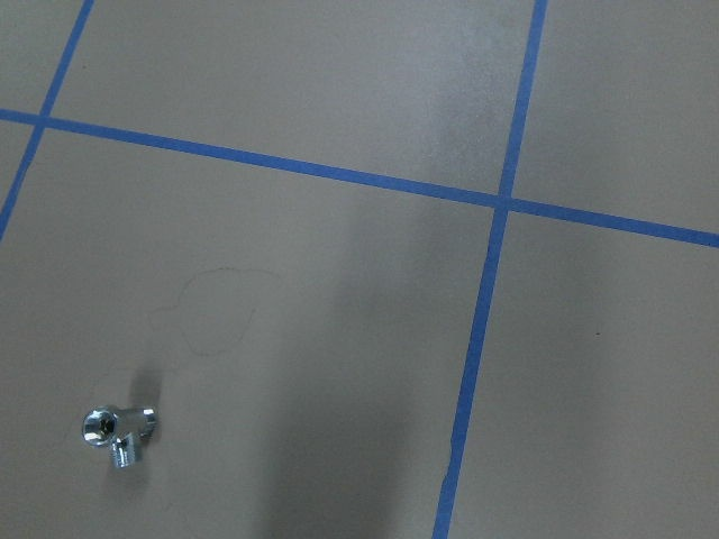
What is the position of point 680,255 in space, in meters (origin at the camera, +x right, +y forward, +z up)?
(0.232, 0.374, 0.009)

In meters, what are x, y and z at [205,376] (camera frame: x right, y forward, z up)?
(-0.117, 0.391, -0.082)

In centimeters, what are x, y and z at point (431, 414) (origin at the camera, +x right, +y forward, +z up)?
(5.1, 36.8, -10.5)

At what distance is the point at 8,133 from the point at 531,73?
45.3 centimetres

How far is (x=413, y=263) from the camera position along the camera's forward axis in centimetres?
39.3

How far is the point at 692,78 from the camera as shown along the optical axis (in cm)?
40.3

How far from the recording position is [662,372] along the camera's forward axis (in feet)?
1.175

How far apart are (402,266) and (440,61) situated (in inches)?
6.97

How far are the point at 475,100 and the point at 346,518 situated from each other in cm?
33.0

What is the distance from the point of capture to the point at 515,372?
36.9 centimetres

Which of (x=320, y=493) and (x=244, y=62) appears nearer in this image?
(x=320, y=493)

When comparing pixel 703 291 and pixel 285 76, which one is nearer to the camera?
pixel 703 291

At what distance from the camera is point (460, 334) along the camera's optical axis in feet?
1.242

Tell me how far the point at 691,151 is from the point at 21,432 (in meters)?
0.553

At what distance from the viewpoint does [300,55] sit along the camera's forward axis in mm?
443

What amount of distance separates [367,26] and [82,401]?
38.2 centimetres

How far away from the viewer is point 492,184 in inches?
15.77

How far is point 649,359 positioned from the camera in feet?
1.184

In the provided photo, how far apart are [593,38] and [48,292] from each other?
0.487 meters

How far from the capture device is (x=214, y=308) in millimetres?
402

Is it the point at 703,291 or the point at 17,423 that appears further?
the point at 17,423
